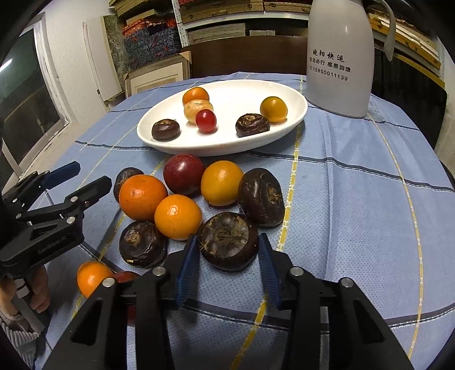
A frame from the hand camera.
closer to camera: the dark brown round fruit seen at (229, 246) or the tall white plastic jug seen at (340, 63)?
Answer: the dark brown round fruit
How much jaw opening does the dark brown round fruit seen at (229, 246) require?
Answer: around 4cm
